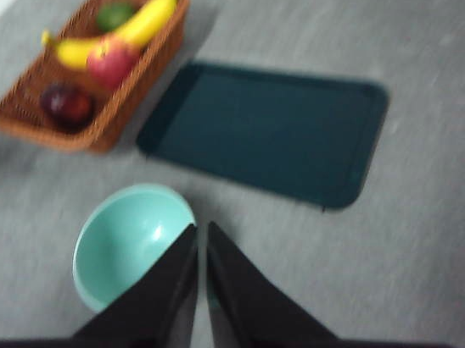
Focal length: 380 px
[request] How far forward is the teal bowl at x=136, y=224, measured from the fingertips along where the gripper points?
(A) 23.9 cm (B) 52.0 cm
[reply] A
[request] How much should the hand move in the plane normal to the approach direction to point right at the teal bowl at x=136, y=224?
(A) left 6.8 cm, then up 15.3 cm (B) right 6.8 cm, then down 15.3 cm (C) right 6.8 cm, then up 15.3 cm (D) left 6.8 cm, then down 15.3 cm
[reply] D
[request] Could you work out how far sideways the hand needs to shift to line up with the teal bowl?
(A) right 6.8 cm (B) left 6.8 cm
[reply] B
